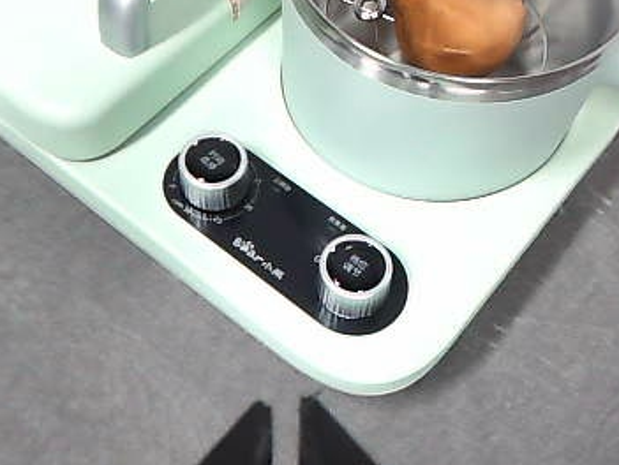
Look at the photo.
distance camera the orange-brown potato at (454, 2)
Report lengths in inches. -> About 14 inches from the camera.
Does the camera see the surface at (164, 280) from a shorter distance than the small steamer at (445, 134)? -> nope
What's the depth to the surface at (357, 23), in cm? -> Roughly 39 centimeters.
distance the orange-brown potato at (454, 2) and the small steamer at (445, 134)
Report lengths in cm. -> I get 6 centimeters.
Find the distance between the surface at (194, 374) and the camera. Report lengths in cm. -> Close to 40 centimeters.
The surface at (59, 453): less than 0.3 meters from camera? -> nope
